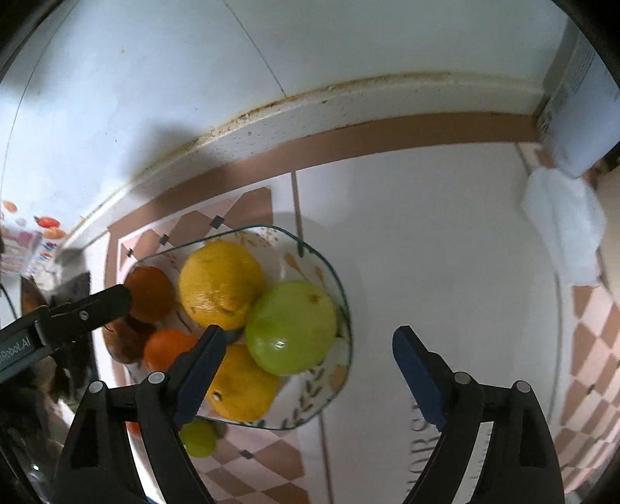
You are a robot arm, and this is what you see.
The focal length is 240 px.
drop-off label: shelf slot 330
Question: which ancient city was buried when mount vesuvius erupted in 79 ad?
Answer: pompeii

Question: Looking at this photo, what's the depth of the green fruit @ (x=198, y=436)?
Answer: About 160 millimeters from the camera.

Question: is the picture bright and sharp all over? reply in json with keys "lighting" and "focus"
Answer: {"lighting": "dim and uneven, darker toward the corners", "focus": "a bit soft overall"}

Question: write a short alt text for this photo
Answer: a black gripper reaches over a patterned plate of colorful fruit on a white tiled surface.

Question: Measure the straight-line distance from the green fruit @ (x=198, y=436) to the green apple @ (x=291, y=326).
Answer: The distance is about 161 millimeters.

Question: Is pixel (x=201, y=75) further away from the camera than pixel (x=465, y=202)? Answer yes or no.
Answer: no

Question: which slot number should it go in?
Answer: slot 330

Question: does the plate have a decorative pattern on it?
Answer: yes, there's a painted leafy design around it.

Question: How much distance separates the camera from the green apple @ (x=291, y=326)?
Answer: Somewhere near 123 millimeters.

